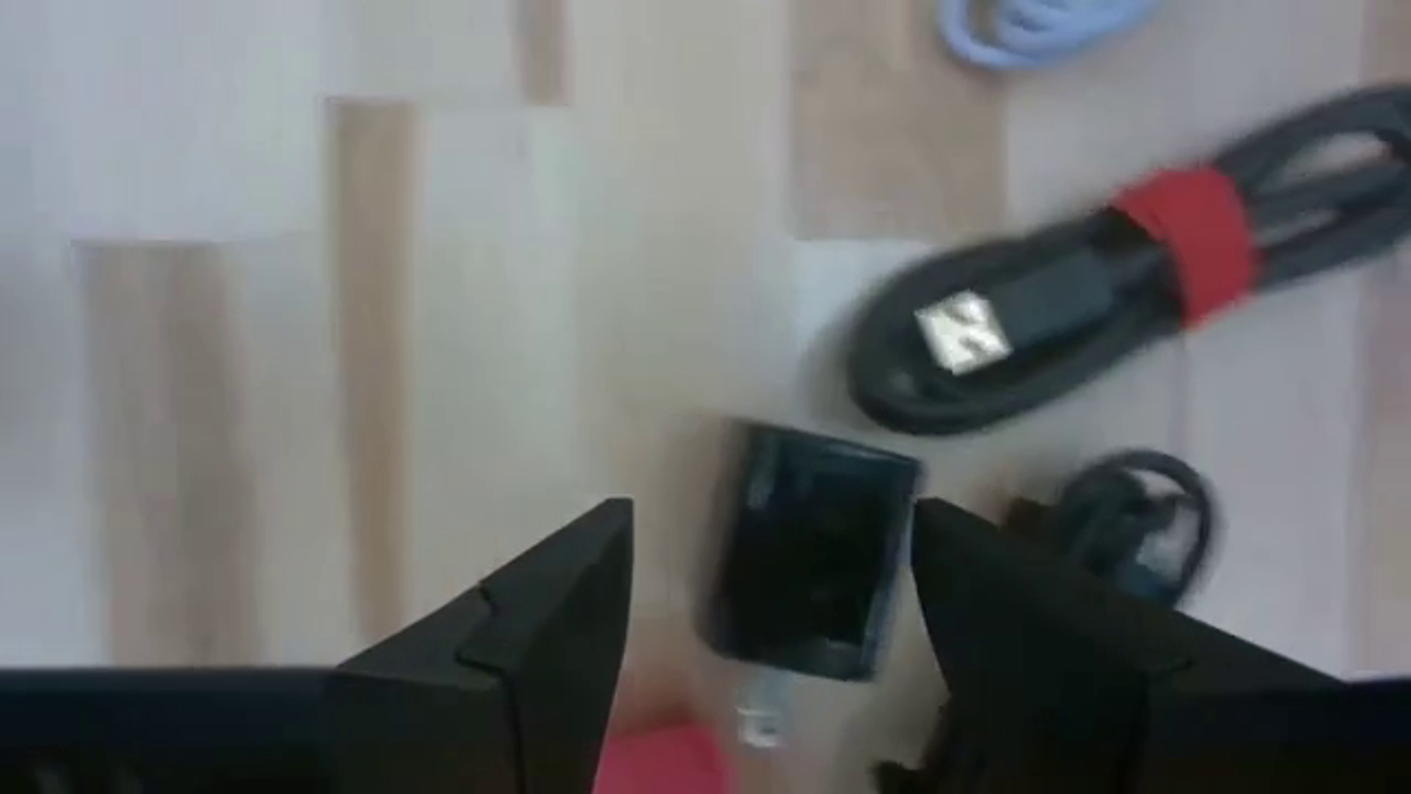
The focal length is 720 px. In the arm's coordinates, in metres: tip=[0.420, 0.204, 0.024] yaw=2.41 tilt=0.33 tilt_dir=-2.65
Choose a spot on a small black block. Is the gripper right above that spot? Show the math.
Small black block: at (810, 548)
Spot straight below the gripper: (749, 492)
Offset right in the image ≈ 0.011 m
Offset up in the image ≈ -0.010 m
Image right, in the arm's axes = (cos(yaw), sin(yaw)) = (cos(2.41), sin(2.41)) = (-0.744, 0.668)
Image up, in the arm's axes = (-sin(yaw), cos(yaw)) = (-0.668, -0.744)
Move = offset right × image right + offset up × image up = 0.011 × (-0.744, 0.668) + (-0.010) × (-0.668, -0.744) = (-0.002, 0.015) m
Target = tip + move = (0.420, 0.204) + (-0.002, 0.015) = (0.418, 0.219) m
Length of the move = √((-0.002)² + 0.015²) = 0.015 m
Lined up (within 0.02 m)? 0.015 < 0.02, so yes
